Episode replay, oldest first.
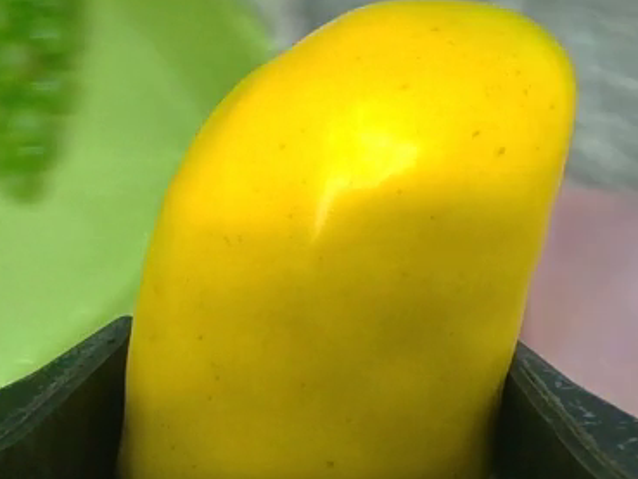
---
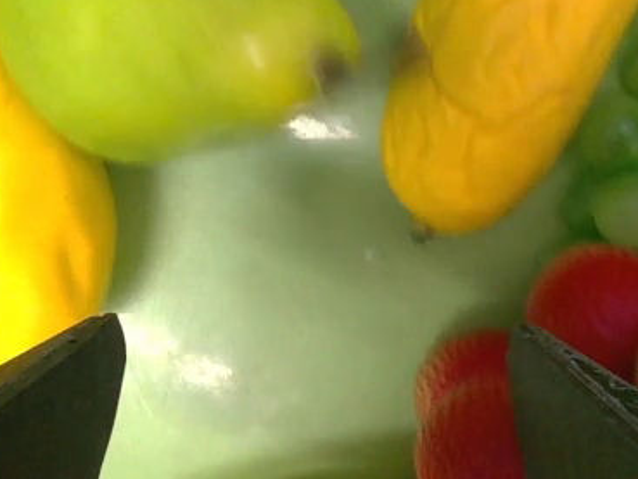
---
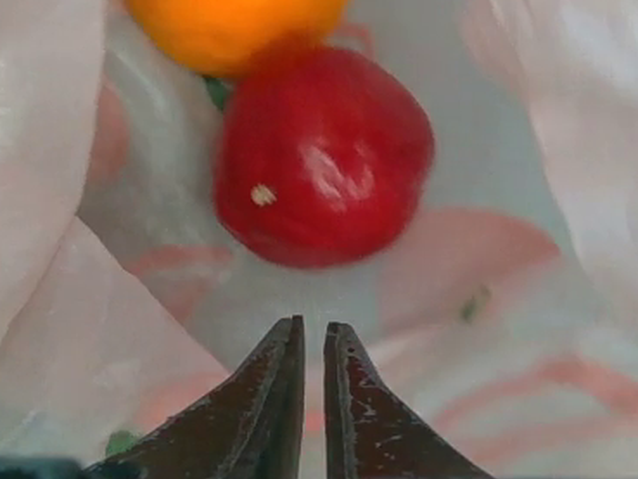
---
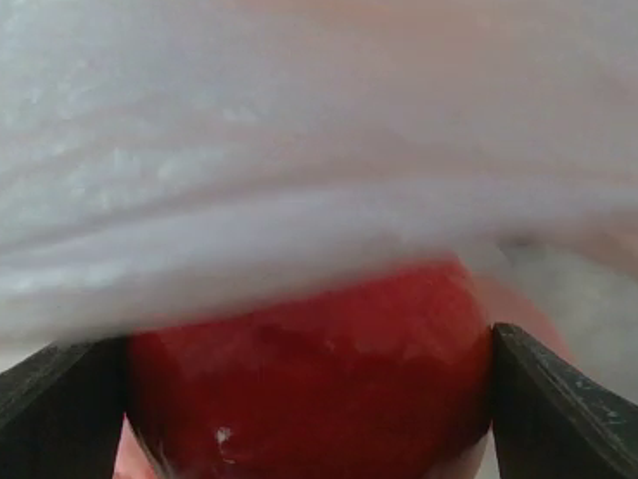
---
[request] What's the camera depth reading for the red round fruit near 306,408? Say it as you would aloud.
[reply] one hundred nineteen millimetres
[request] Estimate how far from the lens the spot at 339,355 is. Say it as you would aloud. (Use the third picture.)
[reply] one hundred seventeen millimetres
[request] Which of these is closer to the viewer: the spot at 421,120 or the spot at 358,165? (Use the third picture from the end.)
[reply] the spot at 421,120
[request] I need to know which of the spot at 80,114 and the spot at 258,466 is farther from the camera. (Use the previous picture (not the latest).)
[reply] the spot at 80,114
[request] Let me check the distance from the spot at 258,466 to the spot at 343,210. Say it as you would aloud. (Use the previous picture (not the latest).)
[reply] one hundred thirty-two millimetres
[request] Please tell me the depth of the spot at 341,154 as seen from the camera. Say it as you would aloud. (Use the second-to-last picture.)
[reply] two hundred five millimetres
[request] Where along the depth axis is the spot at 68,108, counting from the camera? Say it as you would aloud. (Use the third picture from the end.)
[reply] one hundred fifty-three millimetres
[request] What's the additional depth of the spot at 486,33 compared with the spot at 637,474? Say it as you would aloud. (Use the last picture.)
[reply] one hundred fifty-six millimetres
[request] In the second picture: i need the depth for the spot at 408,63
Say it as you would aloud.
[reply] one hundred sixty-eight millimetres
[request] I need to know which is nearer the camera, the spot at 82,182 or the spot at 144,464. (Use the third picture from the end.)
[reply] the spot at 82,182
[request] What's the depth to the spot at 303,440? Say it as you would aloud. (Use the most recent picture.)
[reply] one hundred eighteen millimetres
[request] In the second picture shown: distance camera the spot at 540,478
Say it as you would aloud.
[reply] one hundred twenty-three millimetres
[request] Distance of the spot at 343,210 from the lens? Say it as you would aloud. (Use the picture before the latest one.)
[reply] two hundred nine millimetres
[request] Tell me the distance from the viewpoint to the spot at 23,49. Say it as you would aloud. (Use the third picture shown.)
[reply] two hundred two millimetres
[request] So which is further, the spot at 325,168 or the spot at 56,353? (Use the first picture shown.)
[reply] the spot at 56,353
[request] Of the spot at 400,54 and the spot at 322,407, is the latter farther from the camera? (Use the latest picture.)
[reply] no
